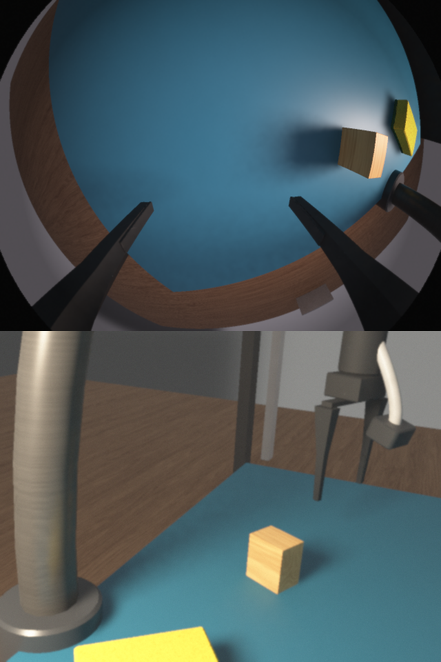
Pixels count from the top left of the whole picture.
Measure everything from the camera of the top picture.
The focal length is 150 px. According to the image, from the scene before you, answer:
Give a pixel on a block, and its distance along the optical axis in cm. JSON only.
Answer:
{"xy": [363, 152], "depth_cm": 9.5}

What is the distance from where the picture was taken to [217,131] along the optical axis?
126 millimetres

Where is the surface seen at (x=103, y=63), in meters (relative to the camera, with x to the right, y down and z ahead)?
(-0.132, -0.115, 0.099)

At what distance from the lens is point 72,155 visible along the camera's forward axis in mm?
127

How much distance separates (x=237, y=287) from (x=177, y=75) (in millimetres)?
2129

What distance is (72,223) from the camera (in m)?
1.17

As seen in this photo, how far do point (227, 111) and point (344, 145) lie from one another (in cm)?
13.6

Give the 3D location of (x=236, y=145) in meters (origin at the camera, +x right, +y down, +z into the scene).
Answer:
(0.014, -0.018, 0.129)

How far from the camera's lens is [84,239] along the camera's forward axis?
123.8 cm

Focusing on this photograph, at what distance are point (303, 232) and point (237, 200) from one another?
4.37 inches

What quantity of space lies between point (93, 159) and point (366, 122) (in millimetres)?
352

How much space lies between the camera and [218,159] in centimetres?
13.3

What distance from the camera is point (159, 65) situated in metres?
0.11

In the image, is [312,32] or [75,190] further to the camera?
[75,190]

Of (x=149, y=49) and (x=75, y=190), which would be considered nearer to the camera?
(x=149, y=49)

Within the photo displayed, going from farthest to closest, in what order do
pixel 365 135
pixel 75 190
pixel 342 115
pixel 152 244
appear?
pixel 75 190
pixel 152 244
pixel 342 115
pixel 365 135

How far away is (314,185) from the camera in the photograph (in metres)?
0.14

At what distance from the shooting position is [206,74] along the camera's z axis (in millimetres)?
111
